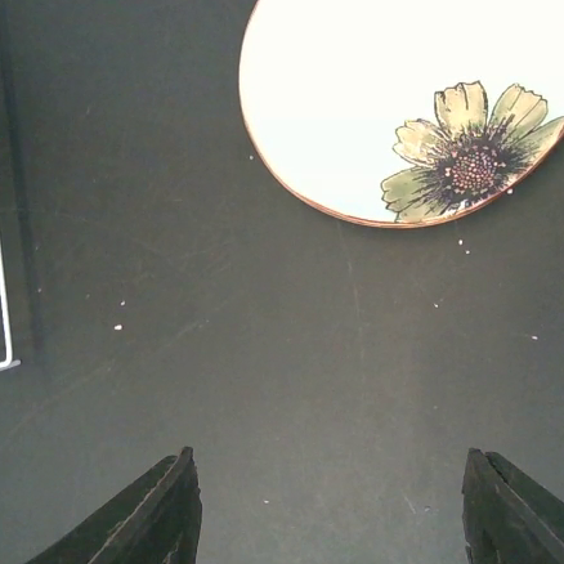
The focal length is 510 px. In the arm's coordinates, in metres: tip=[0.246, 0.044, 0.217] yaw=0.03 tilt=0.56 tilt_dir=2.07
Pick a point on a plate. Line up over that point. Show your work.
Plate: pixel (397, 110)
Spot straight below the gripper: (427, 374)
Error right in the image ≈ -0.014 m
Error up in the image ≈ 0.156 m
Image right, in the arm's axes = (cos(yaw), sin(yaw)) = (cos(0.03), sin(0.03)) = (1.000, 0.030)
Image up, in the arm's axes = (-sin(yaw), cos(yaw)) = (-0.030, 1.000)
Move = error right * image right + error up * image up = -0.014 * (1.000, 0.030) + 0.156 * (-0.030, 1.000) = (-0.019, 0.156) m
New position = tip + move = (0.246, 0.044) + (-0.019, 0.156) = (0.227, 0.200) m
Distance to move = sqrt((-0.019)^2 + 0.156^2) = 0.157 m
Lined up before the move (within 0.02 m)? 0.157 >= 0.02, so no
